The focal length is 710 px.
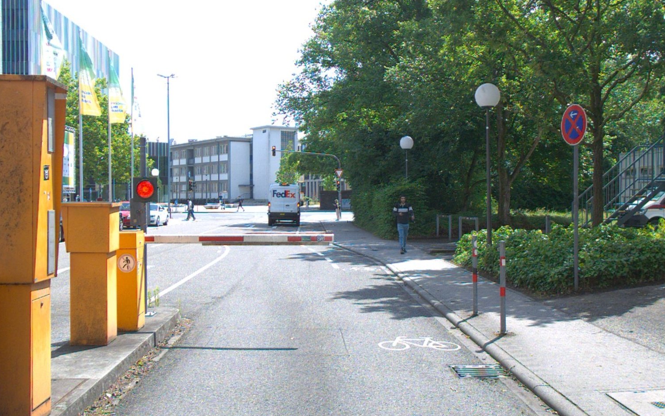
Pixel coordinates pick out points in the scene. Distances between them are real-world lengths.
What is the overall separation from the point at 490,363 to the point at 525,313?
262cm

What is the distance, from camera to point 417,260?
1857 centimetres

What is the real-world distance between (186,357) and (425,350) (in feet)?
8.14

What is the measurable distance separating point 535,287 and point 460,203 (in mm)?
24159

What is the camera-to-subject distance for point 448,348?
25.3ft

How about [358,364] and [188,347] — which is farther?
[188,347]

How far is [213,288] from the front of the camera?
12.7m

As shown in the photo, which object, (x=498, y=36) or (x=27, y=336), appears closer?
(x=27, y=336)

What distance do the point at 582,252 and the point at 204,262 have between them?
973 centimetres

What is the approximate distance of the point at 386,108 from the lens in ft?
129

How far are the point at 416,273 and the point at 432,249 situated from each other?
7.19m

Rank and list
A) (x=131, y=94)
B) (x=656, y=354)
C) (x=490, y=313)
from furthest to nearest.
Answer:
(x=131, y=94), (x=490, y=313), (x=656, y=354)

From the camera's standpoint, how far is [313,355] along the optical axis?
7.41 metres

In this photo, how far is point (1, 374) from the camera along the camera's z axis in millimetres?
4253

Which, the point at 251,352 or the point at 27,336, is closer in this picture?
the point at 27,336

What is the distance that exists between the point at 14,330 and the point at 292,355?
11.5 feet

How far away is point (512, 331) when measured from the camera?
8236 mm

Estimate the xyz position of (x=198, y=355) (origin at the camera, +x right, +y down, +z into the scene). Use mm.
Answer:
(-1351, 1417, 7209)

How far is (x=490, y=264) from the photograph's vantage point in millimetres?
14397

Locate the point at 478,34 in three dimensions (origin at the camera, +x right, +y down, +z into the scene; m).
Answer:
(3.09, -3.49, 15.09)

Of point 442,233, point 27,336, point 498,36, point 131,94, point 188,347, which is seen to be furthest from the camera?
point 131,94

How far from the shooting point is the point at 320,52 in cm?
5002

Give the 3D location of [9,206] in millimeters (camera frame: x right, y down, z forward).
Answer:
(-1941, -6, 4275)
